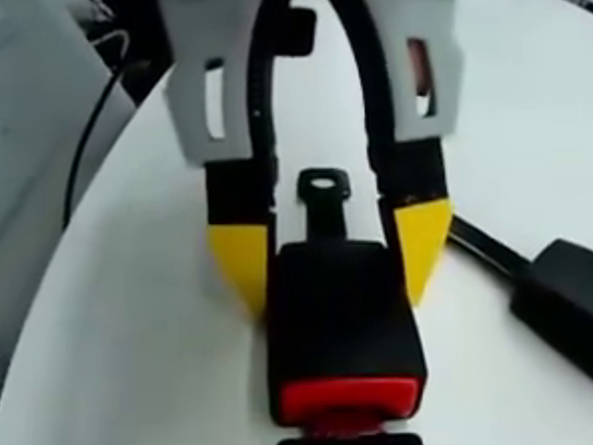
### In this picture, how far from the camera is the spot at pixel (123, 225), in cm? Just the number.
22

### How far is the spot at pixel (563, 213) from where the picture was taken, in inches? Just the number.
9

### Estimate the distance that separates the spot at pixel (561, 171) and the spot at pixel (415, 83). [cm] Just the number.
19

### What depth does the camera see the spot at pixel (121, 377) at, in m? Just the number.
0.15

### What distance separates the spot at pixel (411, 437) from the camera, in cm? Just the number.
11

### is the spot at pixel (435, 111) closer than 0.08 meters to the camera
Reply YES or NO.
NO

